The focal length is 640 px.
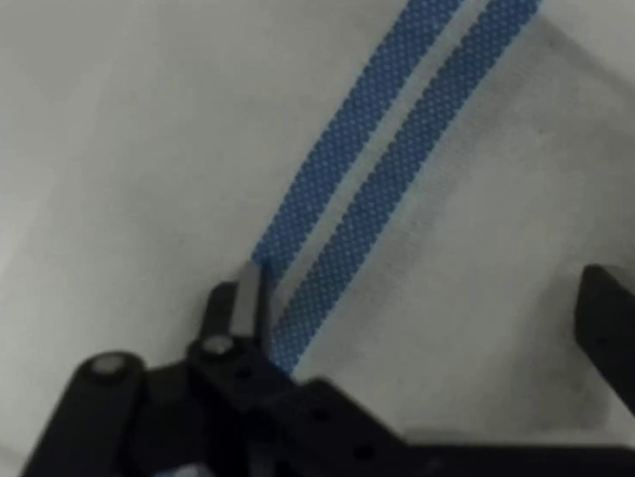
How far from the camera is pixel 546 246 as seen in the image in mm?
168

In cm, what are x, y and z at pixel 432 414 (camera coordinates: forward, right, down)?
(17.6, 3.1, 4.8)

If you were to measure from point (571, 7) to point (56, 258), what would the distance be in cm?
14.9

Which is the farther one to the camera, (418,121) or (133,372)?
(418,121)

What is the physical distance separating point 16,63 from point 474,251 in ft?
0.418

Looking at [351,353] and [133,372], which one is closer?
[133,372]

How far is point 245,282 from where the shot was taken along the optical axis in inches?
5.83

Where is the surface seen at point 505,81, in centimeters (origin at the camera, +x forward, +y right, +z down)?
(16.0, 4.7, -3.9)

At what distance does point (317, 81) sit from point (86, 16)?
6.0cm

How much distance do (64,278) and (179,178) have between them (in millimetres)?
42

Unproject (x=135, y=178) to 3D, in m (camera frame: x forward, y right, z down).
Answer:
(0.166, -0.048, -0.016)

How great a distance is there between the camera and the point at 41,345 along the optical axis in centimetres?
17.6

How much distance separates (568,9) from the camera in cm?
16.1

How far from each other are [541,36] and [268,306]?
0.313ft

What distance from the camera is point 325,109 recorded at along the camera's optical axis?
0.161 m

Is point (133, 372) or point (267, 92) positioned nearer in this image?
point (133, 372)

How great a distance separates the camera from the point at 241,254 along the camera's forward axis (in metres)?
0.168

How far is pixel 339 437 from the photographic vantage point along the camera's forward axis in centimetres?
8.8

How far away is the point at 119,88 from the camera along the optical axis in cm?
16.1

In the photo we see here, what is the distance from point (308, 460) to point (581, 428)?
117 mm

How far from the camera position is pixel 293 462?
93mm
